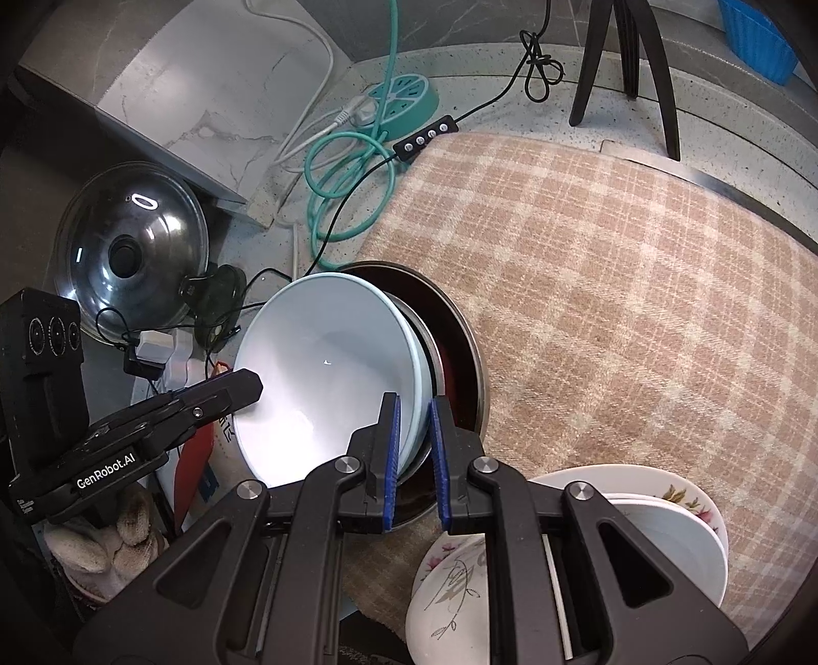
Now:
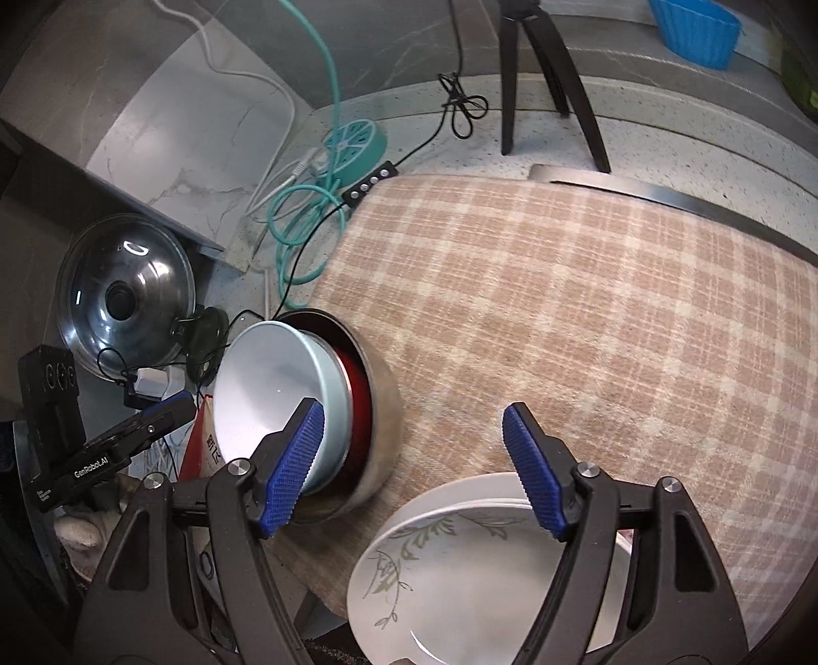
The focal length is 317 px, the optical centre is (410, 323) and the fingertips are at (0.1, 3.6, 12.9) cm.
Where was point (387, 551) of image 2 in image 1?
[465, 559]
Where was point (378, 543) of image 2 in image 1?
[460, 552]
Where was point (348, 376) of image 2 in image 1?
[437, 346]
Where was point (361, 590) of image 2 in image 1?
[426, 599]
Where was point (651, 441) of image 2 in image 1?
[724, 434]
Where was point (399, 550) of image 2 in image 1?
[477, 556]
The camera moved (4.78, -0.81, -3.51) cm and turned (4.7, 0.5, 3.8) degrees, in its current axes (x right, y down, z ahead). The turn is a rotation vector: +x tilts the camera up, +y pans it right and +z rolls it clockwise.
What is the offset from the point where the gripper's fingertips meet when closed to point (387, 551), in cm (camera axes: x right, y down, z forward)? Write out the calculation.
Match in image 1: (465, 559)
Lens distortion: too large to triangulate
Depth ≈ 14.9 cm
Right of the camera ≈ -1.3 cm
Down from the camera ≈ 13.4 cm
Offset = (right, down, depth) − fingertips = (-1.3, 13.4, 14.9) − (0.1, 3.6, 12.9) = (-1.4, 9.8, 2.0) cm
If I closed now, would that point be between the fingertips? no
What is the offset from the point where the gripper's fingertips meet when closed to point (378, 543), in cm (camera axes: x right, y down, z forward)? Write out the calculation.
Match in image 1: (460, 552)
Lens distortion: too large to triangulate
Depth ≈ 14.4 cm
Right of the camera ≈ -1.8 cm
Down from the camera ≈ 12.3 cm
Offset = (right, down, depth) − fingertips = (-1.8, 12.3, 14.4) − (0.1, 3.6, 12.9) = (-1.9, 8.7, 1.5) cm
If I closed now, would that point be between the fingertips? no
